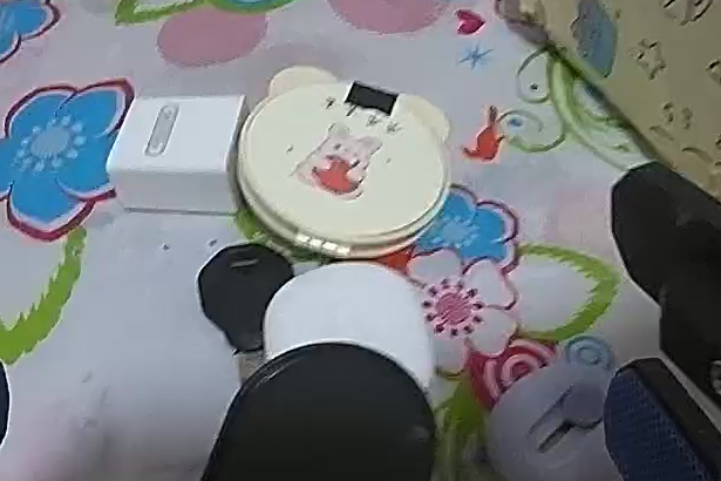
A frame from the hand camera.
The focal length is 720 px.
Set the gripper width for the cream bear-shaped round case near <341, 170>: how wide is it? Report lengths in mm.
I'd say 72 millimeters.
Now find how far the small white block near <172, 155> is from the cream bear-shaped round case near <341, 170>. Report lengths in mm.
About 59 millimeters apart.
